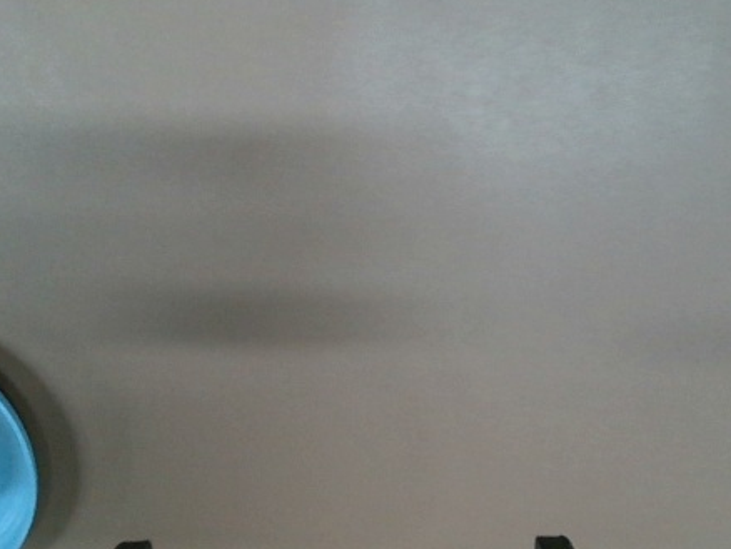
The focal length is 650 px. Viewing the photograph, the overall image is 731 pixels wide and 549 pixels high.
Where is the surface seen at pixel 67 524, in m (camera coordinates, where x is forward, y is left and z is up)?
(0.461, 0.215, -0.181)

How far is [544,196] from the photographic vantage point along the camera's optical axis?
0.391m

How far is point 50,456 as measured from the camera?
448 mm

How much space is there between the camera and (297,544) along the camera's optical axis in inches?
17.97

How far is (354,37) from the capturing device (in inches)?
14.78

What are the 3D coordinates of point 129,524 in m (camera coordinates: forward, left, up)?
(0.458, 0.169, -0.180)

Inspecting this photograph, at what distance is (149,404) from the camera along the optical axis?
1.426 feet

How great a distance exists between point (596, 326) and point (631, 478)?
117 millimetres

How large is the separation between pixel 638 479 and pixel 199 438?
30.5 centimetres

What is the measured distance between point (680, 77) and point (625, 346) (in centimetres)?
16.6

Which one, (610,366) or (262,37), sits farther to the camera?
(610,366)

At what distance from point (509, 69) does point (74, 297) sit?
30.3cm

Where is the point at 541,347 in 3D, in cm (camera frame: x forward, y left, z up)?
(41.3, -11.4, -4.8)

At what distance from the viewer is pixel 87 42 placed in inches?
15.05

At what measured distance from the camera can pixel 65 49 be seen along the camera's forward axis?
38.3cm

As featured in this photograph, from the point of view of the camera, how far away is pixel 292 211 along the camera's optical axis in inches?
15.73

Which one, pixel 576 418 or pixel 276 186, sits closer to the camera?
pixel 276 186

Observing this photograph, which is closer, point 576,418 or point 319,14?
point 319,14

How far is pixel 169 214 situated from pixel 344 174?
0.111 m

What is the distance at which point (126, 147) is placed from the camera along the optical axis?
0.395m

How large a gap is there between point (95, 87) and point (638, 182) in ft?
1.070
